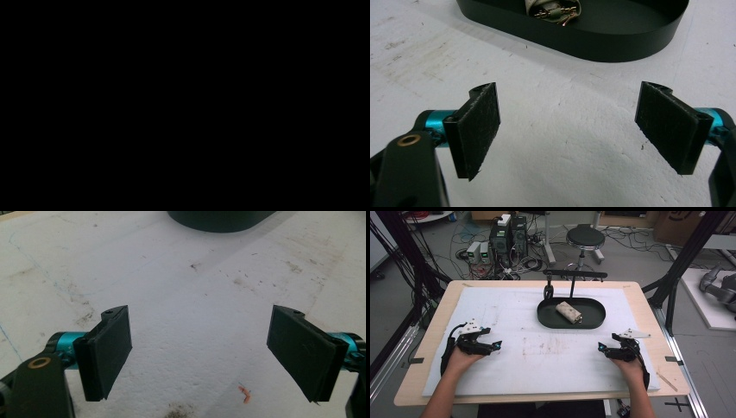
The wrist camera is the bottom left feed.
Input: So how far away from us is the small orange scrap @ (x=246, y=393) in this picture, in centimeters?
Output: About 13 centimeters.
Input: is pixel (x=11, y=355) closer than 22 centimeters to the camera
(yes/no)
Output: yes
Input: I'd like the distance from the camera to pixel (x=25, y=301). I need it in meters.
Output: Around 0.17 meters.
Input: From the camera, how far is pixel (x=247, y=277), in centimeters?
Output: It's 20 centimeters away.
